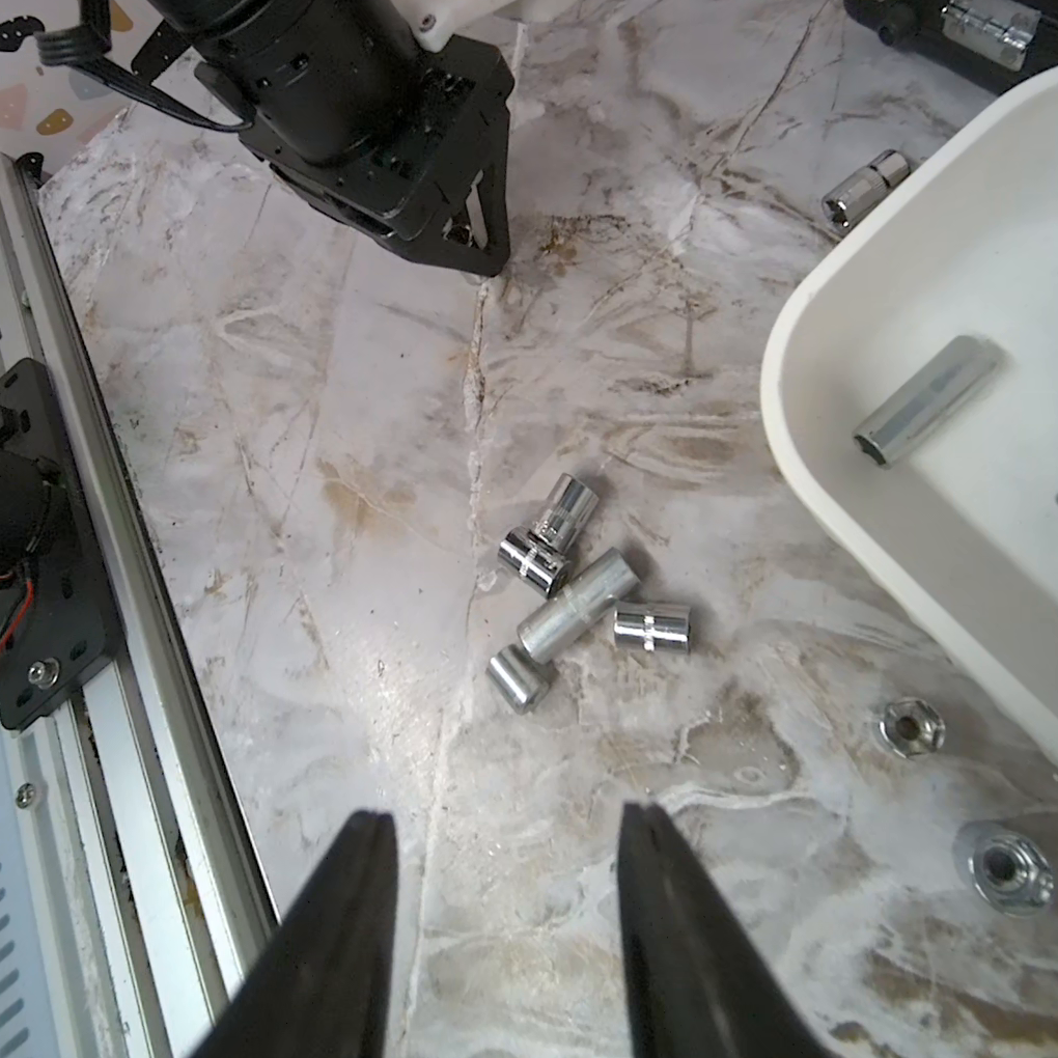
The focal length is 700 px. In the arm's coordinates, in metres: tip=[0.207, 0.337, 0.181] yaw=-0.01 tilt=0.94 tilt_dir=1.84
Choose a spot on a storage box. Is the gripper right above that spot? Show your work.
Storage box: pixel (795, 388)
Going straight down, the gripper lands at: (684, 808)
Offset right in the image ≈ 0.052 m
Offset up in the image ≈ 0.112 m
Image right, in the arm's axes = (cos(yaw), sin(yaw)) = (cos(-0.01), sin(-0.01)) = (1.000, -0.010)
Image up, in the arm's axes = (-sin(yaw), cos(yaw)) = (0.010, 1.000)
Move = offset right · image right + offset up · image up = 0.052 · (1.000, -0.010) + 0.112 · (0.010, 1.000) = (0.053, 0.111) m
Goal = tip + move = (0.207, 0.337) + (0.053, 0.111) = (0.260, 0.448) m
Length of the move = √(0.053² + 0.111²) = 0.123 m
Lined up (within 0.02 m)? 0.123 ≥ 0.02, so no
